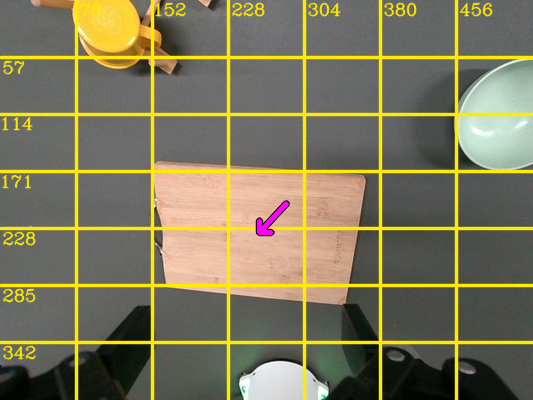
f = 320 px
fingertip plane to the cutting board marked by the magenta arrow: 36.9 cm.
